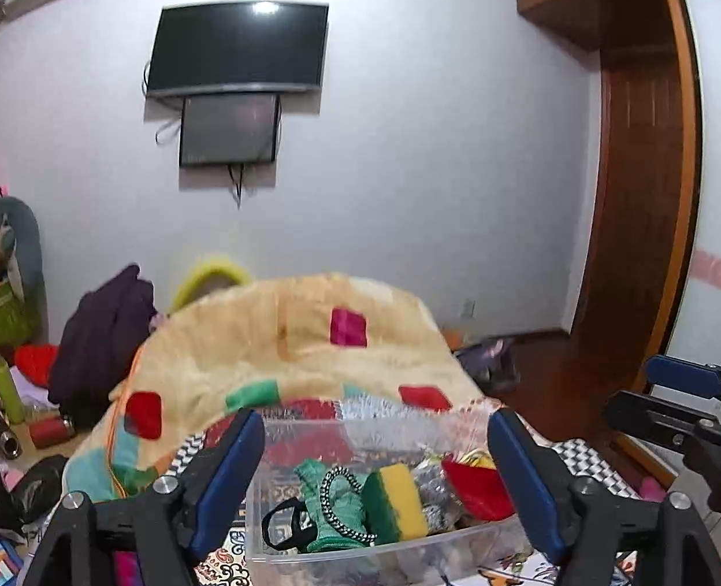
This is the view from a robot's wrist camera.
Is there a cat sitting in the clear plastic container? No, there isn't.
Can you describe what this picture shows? A clear plastic bin of small items, including a sponge and a green cloth, sits between gripper jaws in a cluttered room with a colorful beige blanket behind it and two screens on the wall.
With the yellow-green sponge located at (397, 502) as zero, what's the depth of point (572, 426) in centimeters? 110
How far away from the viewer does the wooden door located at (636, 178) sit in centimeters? 154
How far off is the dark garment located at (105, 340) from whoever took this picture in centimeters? 64
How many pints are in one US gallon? 8 pints
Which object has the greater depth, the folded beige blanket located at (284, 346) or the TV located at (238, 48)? TV
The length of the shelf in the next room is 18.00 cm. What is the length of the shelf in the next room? The shelf in the next room is 18.00 cm long.
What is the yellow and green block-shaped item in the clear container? A sponge
